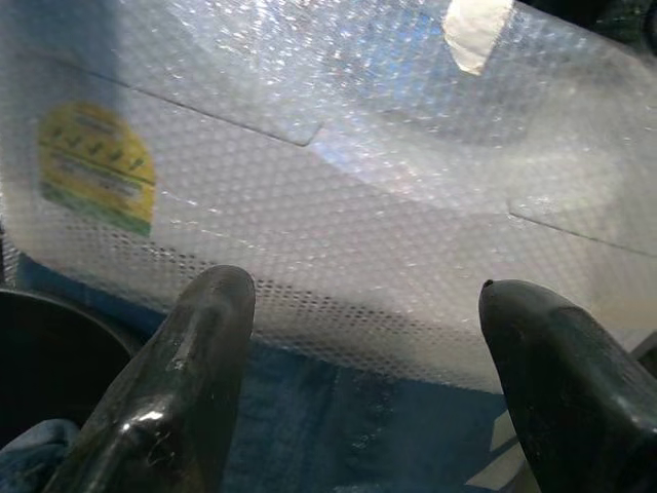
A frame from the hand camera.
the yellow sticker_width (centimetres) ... 8
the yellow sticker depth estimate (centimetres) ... 27
